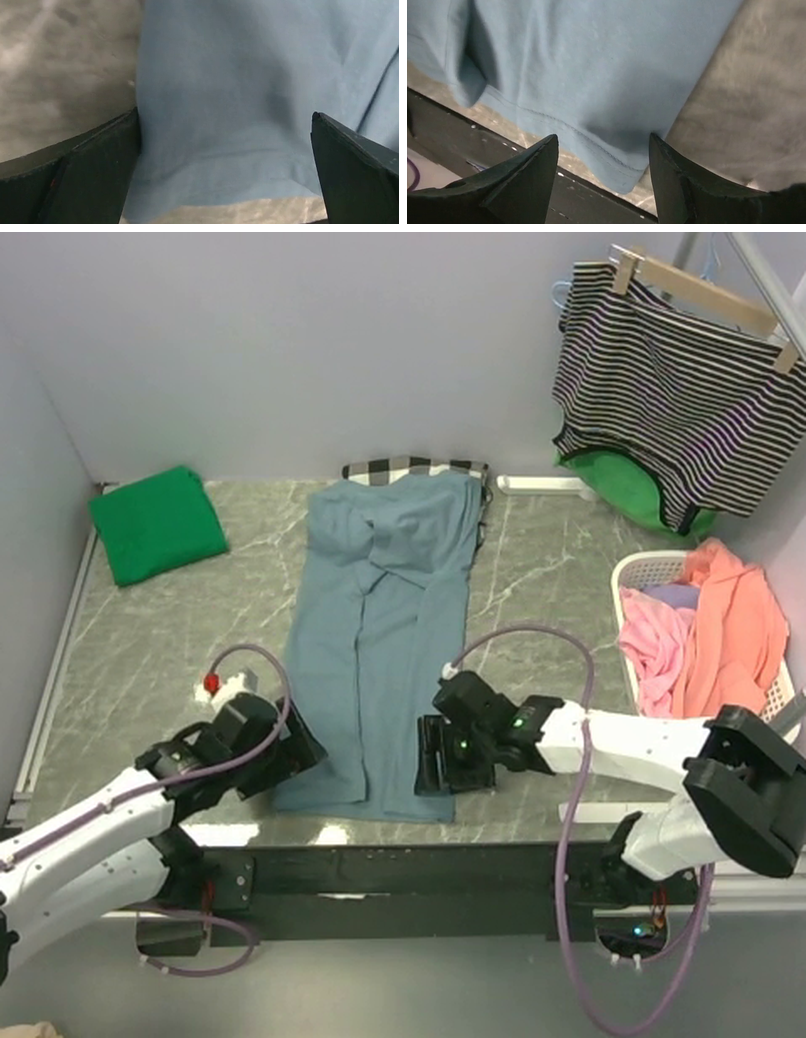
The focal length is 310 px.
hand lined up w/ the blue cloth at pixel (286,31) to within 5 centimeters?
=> yes
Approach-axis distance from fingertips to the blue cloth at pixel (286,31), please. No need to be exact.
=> The axial distance from the jaws to the blue cloth at pixel (286,31) is 5 centimeters.
